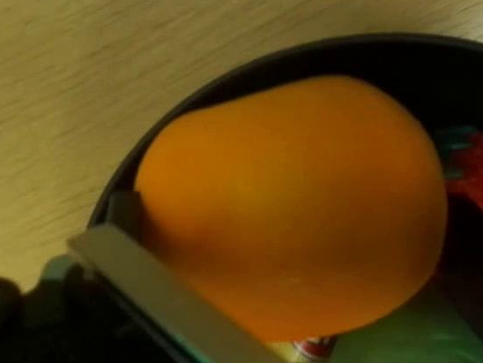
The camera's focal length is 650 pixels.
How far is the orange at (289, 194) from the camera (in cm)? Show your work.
Real size ≈ 5.9 cm
Edge pixels: (259, 92), (332, 336)
Size in the image = √((332 - 259)² + (336 - 92)²) = 255 px
Distance = focal length · real size / size in the image = 650 · 5.9 / 255 = 15.0 cm
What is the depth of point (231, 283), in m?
0.140
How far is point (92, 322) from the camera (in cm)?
10.7
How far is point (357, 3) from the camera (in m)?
0.219
